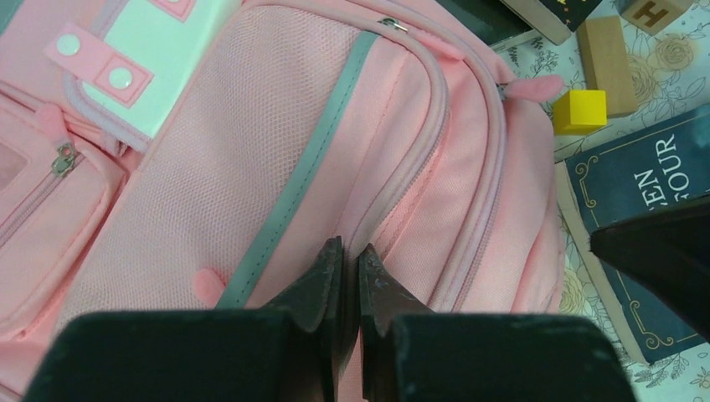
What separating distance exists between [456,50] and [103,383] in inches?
6.85

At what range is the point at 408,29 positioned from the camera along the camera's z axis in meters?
0.165

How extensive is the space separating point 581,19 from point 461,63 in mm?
139

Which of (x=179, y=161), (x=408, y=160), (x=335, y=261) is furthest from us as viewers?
(x=179, y=161)

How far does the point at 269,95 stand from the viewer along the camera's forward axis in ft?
0.512

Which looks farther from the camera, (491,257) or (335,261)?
(491,257)

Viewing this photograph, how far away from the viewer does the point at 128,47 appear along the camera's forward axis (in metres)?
0.186

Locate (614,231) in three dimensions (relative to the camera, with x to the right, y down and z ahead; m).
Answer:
(0.109, 0.011, 0.150)

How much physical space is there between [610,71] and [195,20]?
280mm

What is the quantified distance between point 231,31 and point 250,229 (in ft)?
0.296

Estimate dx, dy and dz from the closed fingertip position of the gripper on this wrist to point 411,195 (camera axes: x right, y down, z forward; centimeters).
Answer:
(2.5, -2.3, 0.4)

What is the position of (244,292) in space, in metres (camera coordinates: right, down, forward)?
(-0.045, 0.035, 0.145)

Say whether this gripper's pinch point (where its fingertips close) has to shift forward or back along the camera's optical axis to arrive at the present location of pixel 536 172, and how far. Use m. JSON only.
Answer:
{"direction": "forward", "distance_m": 0.020}

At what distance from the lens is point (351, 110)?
0.152 metres

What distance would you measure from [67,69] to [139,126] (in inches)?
2.15

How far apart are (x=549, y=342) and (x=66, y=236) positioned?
9.37 inches

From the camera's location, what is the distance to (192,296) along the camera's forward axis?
152 millimetres

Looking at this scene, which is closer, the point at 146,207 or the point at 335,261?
the point at 335,261

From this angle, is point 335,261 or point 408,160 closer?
point 335,261

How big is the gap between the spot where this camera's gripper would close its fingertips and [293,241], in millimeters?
24

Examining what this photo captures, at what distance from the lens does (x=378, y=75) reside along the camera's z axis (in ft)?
0.502

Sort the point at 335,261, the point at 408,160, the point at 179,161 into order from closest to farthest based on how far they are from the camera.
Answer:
1. the point at 335,261
2. the point at 408,160
3. the point at 179,161

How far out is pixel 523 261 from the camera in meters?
0.168

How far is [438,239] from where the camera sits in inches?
6.01

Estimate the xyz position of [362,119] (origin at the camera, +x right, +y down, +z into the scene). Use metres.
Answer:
(0.002, -0.036, 0.151)

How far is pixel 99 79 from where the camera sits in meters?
0.188

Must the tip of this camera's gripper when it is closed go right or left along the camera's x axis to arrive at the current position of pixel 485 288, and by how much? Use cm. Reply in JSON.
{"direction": "right", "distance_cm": 6.0}
